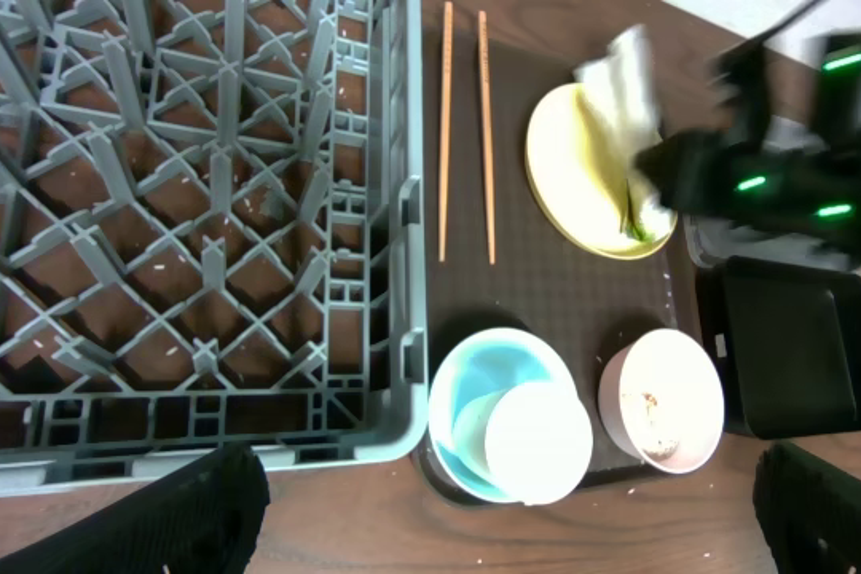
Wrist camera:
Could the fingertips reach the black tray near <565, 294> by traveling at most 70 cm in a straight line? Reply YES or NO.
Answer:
YES
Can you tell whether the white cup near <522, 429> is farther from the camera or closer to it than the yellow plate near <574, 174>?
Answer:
closer
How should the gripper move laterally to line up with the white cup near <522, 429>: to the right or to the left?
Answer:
right
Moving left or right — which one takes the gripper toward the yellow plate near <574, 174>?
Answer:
right
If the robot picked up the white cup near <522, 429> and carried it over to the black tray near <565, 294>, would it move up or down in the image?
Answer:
up
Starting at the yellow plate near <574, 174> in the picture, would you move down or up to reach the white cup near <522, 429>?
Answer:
down
